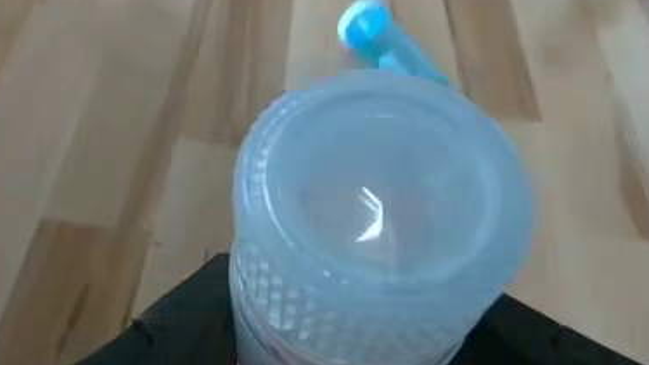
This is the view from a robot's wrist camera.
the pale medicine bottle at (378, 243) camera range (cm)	7.0
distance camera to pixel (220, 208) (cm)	23.0
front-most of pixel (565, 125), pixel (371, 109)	pixel (371, 109)
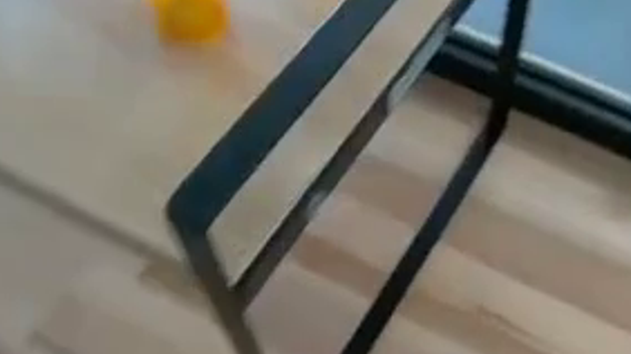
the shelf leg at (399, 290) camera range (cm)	33.9
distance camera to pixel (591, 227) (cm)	35.1
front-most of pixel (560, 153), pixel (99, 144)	pixel (99, 144)
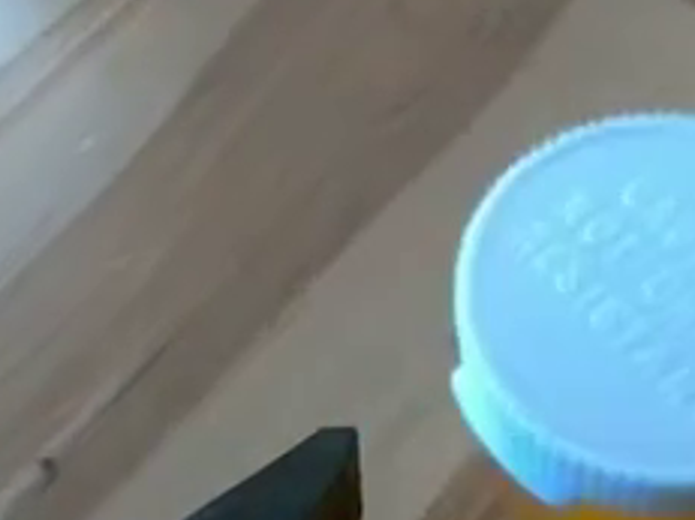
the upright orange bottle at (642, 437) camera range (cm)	5.6
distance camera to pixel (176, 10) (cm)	16.7
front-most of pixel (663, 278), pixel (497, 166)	pixel (663, 278)
